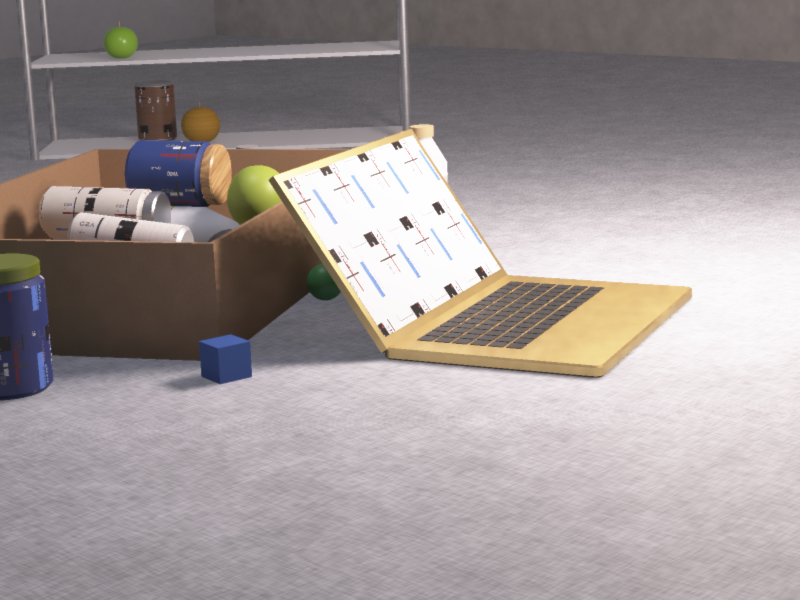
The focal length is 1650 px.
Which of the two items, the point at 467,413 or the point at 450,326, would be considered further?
the point at 450,326

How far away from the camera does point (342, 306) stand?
1.848 meters

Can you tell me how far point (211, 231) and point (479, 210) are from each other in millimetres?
499

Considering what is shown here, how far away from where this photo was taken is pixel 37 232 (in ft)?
6.913

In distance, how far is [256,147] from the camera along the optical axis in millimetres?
2240

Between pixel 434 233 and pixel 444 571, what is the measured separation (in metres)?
0.761

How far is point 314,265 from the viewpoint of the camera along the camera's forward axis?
76.17 inches

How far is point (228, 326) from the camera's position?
1.663 metres

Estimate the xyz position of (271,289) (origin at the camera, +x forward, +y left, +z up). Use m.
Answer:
(1.788, 0.139, 0.011)

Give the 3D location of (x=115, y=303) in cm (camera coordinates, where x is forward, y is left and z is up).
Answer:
(165.8, 28.6, -0.4)

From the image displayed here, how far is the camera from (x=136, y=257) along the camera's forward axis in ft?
5.382

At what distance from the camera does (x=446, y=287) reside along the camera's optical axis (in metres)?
1.786

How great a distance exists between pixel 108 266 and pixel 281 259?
232mm

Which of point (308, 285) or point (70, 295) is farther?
point (308, 285)

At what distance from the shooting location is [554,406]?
1461mm

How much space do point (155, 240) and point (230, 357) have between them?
0.985 feet

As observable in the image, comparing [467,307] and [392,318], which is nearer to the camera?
[392,318]

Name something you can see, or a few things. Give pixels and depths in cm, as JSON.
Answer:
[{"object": "jar", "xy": [100, 203], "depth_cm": 198.0}]
